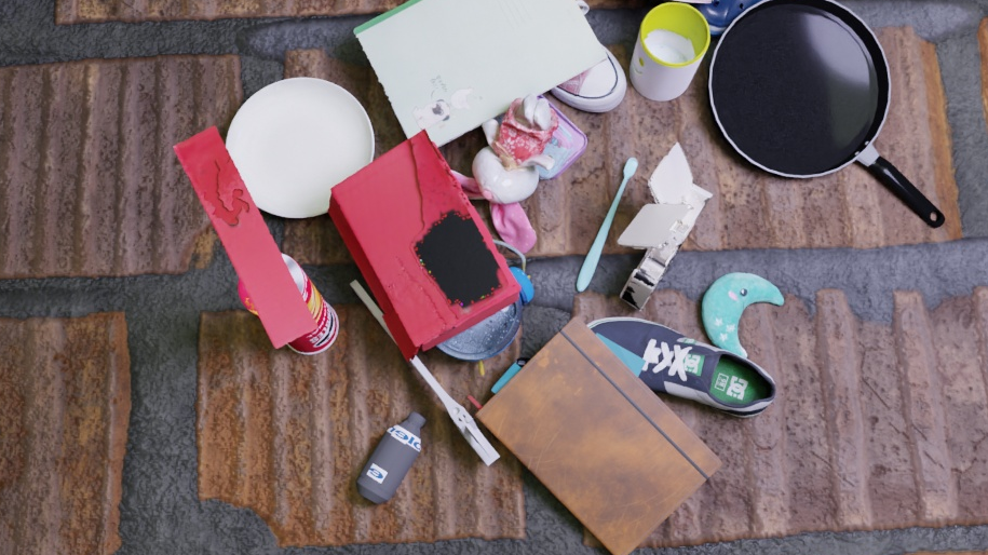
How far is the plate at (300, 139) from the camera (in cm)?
122.6
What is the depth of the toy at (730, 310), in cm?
118.2
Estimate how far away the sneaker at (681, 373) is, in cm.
114.3
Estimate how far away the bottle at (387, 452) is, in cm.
114.0
